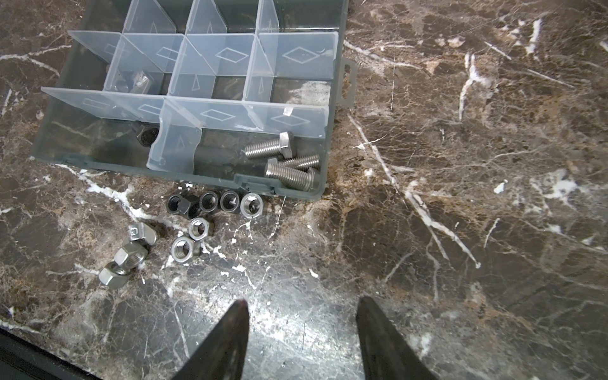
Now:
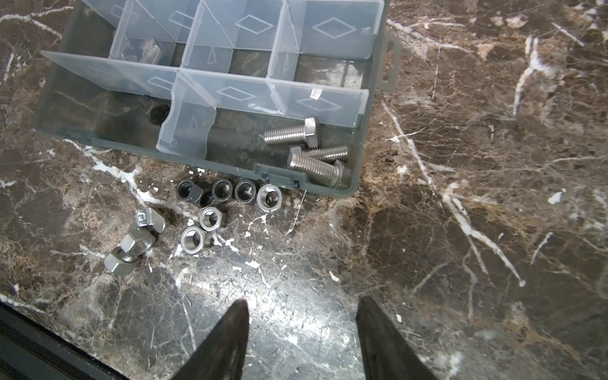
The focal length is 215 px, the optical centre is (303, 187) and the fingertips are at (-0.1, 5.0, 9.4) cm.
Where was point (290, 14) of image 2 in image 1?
[262, 45]
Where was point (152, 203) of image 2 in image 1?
[144, 219]
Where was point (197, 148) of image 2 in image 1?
[185, 164]
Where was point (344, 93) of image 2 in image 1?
[309, 110]
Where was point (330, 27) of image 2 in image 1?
[297, 54]
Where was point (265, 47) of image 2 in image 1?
[243, 73]
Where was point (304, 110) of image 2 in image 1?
[279, 125]
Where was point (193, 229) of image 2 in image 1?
[182, 239]
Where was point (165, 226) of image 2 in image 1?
[156, 239]
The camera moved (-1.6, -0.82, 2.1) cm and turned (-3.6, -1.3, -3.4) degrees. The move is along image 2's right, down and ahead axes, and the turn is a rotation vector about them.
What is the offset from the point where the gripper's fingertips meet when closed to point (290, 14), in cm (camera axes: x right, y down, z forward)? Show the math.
In image 1: (262, 45)
Lens distortion: small, but non-square pixels can throw off triangulation
Depth ≈ 17.1 cm
Right of the camera ≈ -1.0 cm
Down from the camera ≈ -13.0 cm
Offset = (right, down, depth) − fingertips = (-1.0, -13.0, 17.1) − (-0.1, 5.0, 9.4) = (-0.9, -18.0, 7.7) cm
Would the fingertips close on that exact spot? no
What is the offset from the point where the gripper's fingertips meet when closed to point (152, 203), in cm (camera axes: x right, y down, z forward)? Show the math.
In image 1: (144, 219)
Lens distortion: small
With the camera's turn undone = (144, 219) rotated by (3.6, 1.3, 3.4) degrees = (151, 196)
Parallax in y = 196 − 203 = -7 px, too small to triangulate
Depth ≈ 21.9 cm
Right of the camera = (x − centre x) × depth / focal length = (152 − 303) × 21.9 / 215 = -15.4 cm
Down from the camera = (y − centre y) × depth / focal length = (203 − 187) × 21.9 / 215 = 1.6 cm
Offset = (right, down, depth) − fingertips = (-15.4, 1.6, 21.9) − (-0.1, 5.0, 9.4) = (-15.3, -3.4, 12.5) cm
Would the fingertips close on that exact spot? no
